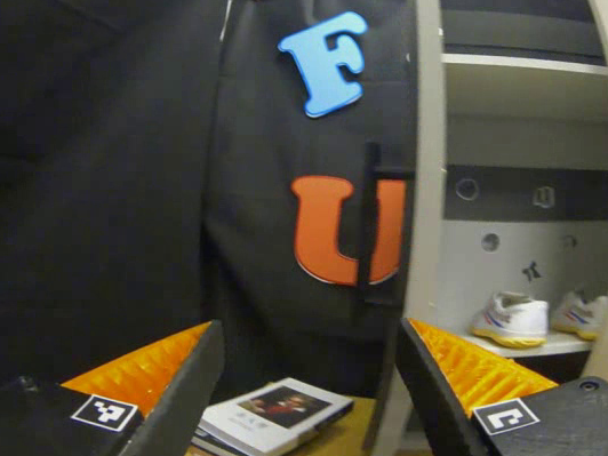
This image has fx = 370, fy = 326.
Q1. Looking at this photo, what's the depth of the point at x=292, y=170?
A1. 94.0 centimeters

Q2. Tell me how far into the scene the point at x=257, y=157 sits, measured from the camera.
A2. 92.8 centimeters

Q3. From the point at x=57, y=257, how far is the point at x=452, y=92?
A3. 76.1 centimeters

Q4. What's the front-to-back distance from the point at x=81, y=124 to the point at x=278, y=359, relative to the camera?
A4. 36.2 centimeters

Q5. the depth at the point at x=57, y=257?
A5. 55.9 centimeters

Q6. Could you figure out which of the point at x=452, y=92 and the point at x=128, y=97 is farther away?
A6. the point at x=128, y=97

